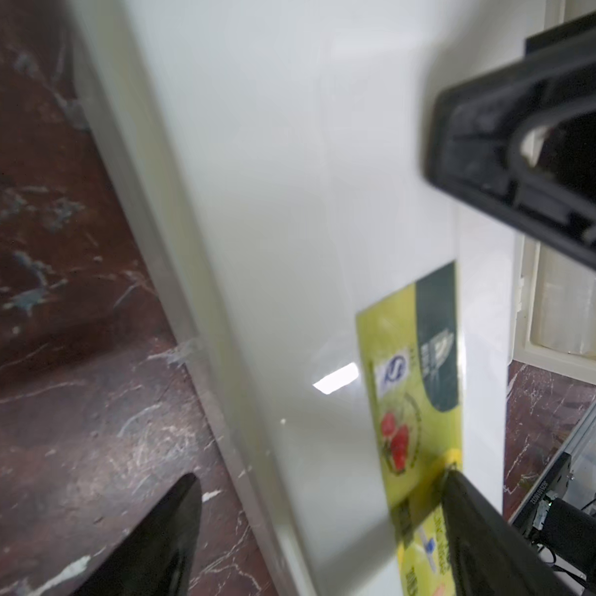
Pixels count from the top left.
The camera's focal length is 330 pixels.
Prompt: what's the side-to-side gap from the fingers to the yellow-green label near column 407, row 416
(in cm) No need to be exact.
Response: It comes to 2 centimetres right.

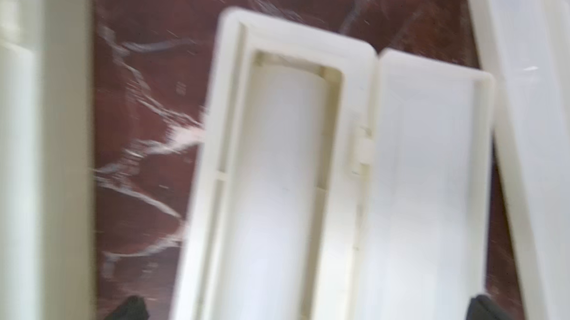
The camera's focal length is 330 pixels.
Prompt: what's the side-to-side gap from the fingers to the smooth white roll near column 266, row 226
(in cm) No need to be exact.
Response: It comes to 2 centimetres left.

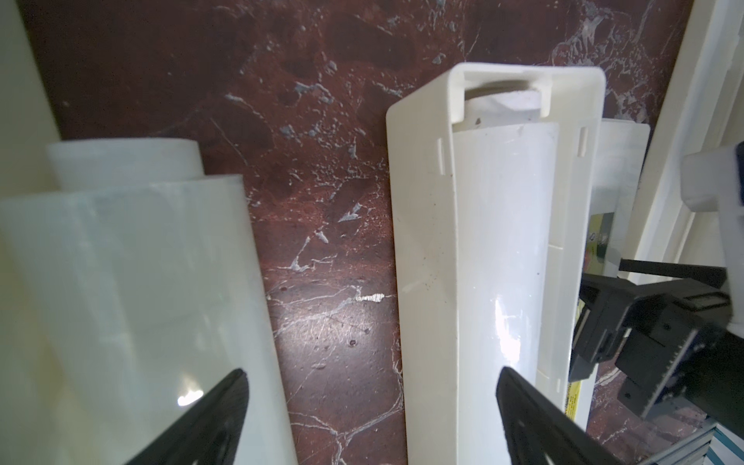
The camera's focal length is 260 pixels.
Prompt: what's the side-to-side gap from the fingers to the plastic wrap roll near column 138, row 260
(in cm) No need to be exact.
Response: It comes to 7 centimetres left.

